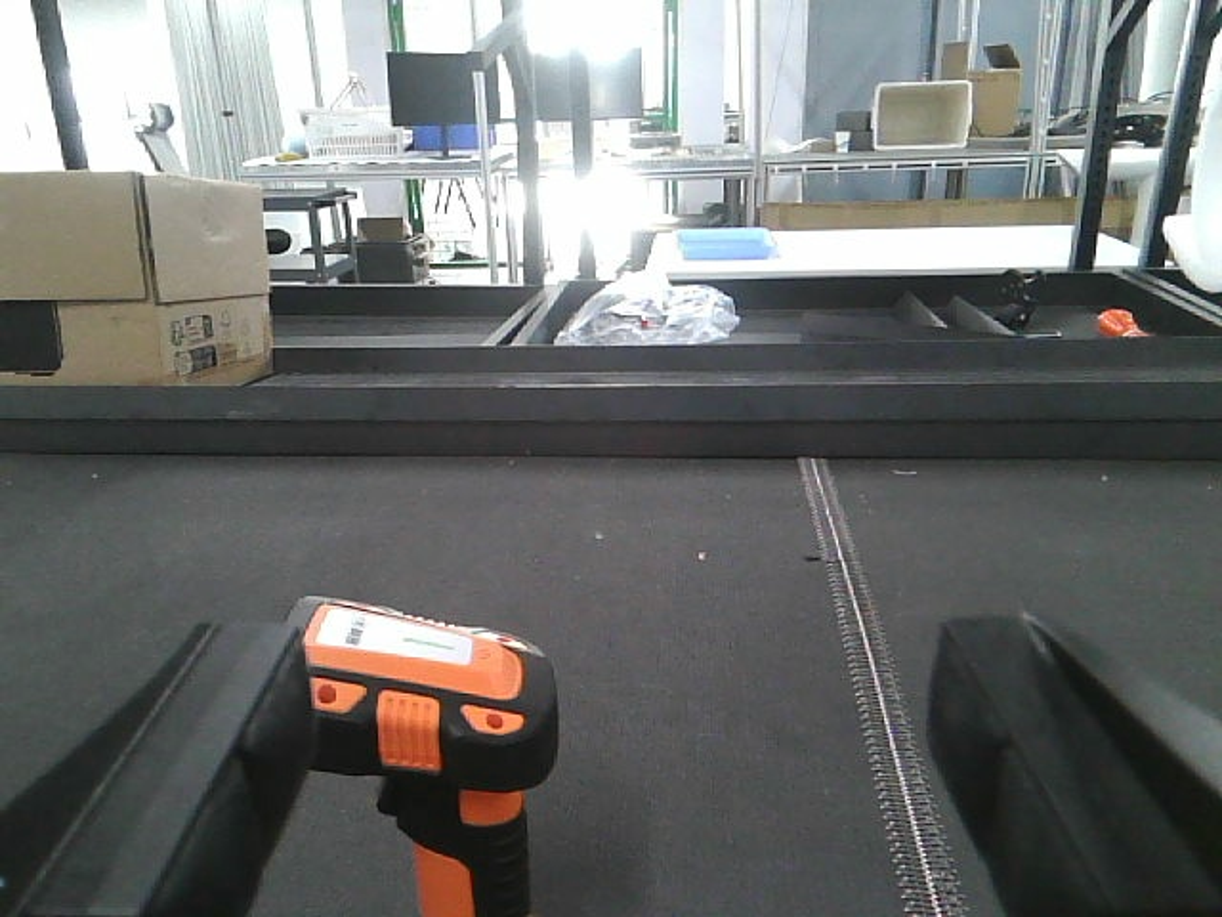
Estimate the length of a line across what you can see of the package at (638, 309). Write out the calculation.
Physical span: about 28.1 cm
Edges: (581, 309), (734, 309)
Apparent span = 734 - 581 = 153 px
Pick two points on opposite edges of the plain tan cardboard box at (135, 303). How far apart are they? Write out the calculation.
Physical span: about 21.7 cm
Edges: (135, 174), (135, 383)
Apparent span = 383 - 174 = 209 px
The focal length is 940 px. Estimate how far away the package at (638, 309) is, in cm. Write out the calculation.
Distance from the camera = focal length * physical span / apparent span = 940 * 28.1 / 153 = 172.6 cm
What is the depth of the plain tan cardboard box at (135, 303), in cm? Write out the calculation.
Distance from the camera = focal length * physical span / apparent span = 940 * 21.7 / 209 = 97.6 cm
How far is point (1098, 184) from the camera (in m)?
1.857
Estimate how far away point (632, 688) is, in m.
0.604
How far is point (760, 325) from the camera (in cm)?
184.2
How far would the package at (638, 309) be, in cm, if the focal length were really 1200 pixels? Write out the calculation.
Distance from the camera = focal length * physical span / apparent span = 1200 * 28.1 / 153 = 220.4 cm
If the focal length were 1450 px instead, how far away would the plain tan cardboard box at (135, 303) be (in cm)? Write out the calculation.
Distance from the camera = focal length * physical span / apparent span = 1450 * 21.7 / 209 = 150.6 cm
